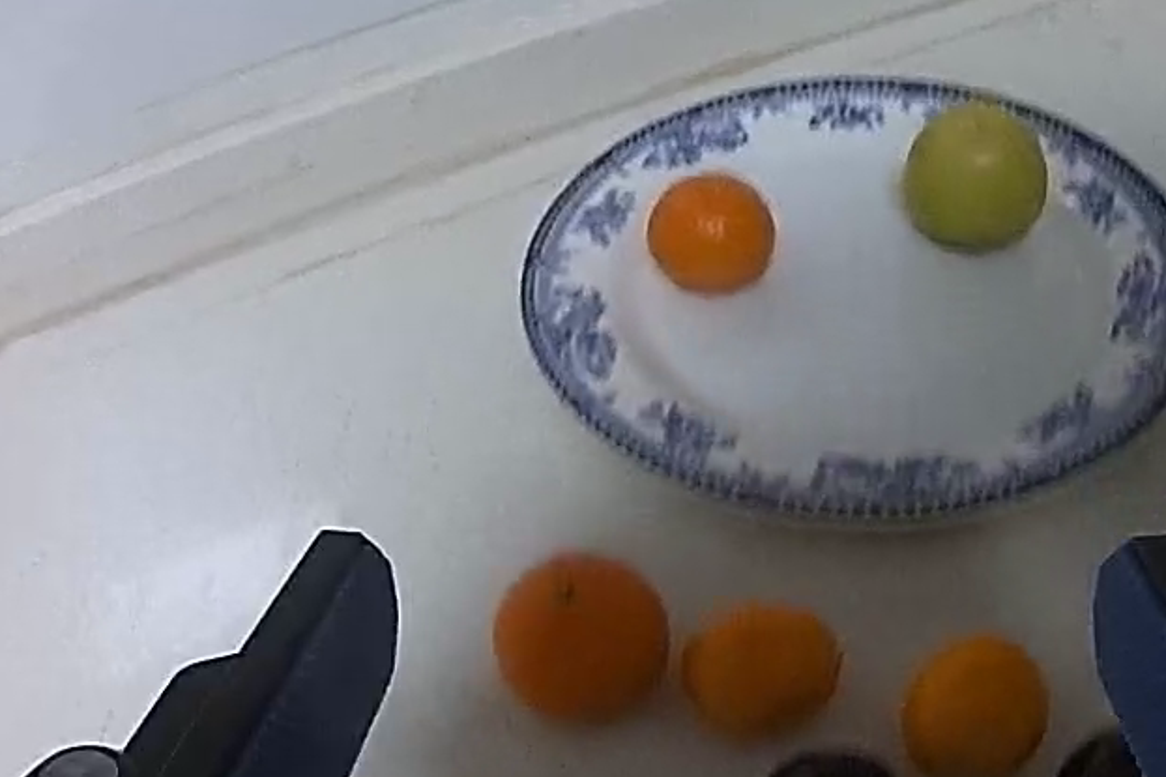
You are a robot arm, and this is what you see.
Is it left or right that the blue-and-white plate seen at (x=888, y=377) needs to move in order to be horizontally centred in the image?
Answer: left
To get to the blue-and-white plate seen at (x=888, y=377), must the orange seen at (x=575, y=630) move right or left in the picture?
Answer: right
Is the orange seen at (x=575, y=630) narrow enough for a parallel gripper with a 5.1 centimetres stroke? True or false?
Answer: true
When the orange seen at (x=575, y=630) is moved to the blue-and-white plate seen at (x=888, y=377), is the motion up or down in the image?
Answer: up
